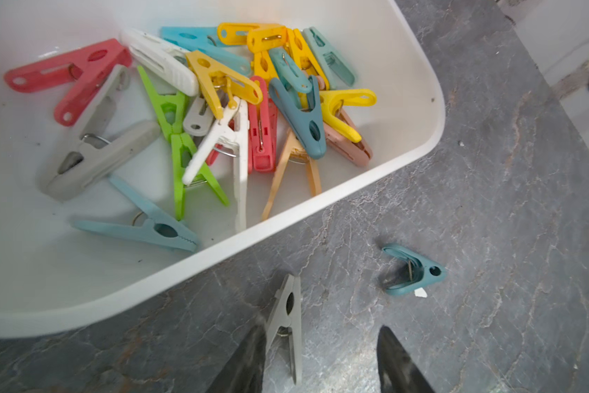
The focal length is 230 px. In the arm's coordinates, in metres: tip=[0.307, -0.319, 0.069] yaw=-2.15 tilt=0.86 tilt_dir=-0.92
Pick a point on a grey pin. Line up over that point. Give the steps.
Grey pin: at (287, 322)
Going straight down, the gripper lands at: (287, 319)
Error right in the image ≈ 0.000 m
Error up in the image ≈ -0.002 m
Image right, in the arm's axes = (cos(yaw), sin(yaw)) = (cos(-2.15), sin(-2.15)) = (-0.547, -0.837)
Image up, in the arm's axes = (-sin(yaw), cos(yaw)) = (0.837, -0.547)
Move = error right × image right + error up × image up = 0.000 × (-0.547, -0.837) + (-0.002) × (0.837, -0.547) = (-0.002, 0.001) m
New position = tip + move = (0.307, -0.319) + (-0.002, 0.001) = (0.305, -0.318) m
Length of the move = √((-0.002)² + 0.001²) = 0.002 m
Already lined up (within 0.02 m)? 0.002 < 0.02, so yes
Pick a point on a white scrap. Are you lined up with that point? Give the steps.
White scrap: at (421, 293)
Going straight down, the gripper lands at: (287, 319)
Error right in the image ≈ 0.108 m
Error up in the image ≈ 0.013 m
Image right, in the arm's axes = (cos(yaw), sin(yaw)) = (cos(-2.15), sin(-2.15)) = (-0.547, -0.837)
Image up, in the arm's axes = (-sin(yaw), cos(yaw)) = (0.837, -0.547)
Move = error right × image right + error up × image up = 0.108 × (-0.547, -0.837) + 0.013 × (0.837, -0.547) = (-0.048, -0.098) m
New position = tip + move = (0.307, -0.319) + (-0.048, -0.098) = (0.259, -0.417) m
Length of the move = √((-0.048)² + (-0.098)²) = 0.109 m
Lined up (within 0.02 m)? 0.109 ≥ 0.02, so no
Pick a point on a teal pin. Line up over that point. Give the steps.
Teal pin: at (410, 271)
Going straight down, the gripper lands at: (287, 319)
Error right in the image ≈ 0.093 m
Error up in the image ≈ 0.027 m
Image right, in the arm's axes = (cos(yaw), sin(yaw)) = (cos(-2.15), sin(-2.15)) = (-0.547, -0.837)
Image up, in the arm's axes = (-sin(yaw), cos(yaw)) = (0.837, -0.547)
Move = error right × image right + error up × image up = 0.093 × (-0.547, -0.837) + 0.027 × (0.837, -0.547) = (-0.028, -0.093) m
New position = tip + move = (0.307, -0.319) + (-0.028, -0.093) = (0.279, -0.412) m
Length of the move = √((-0.028)² + (-0.093)²) = 0.097 m
Already lined up (within 0.02 m)? 0.097 ≥ 0.02, so no
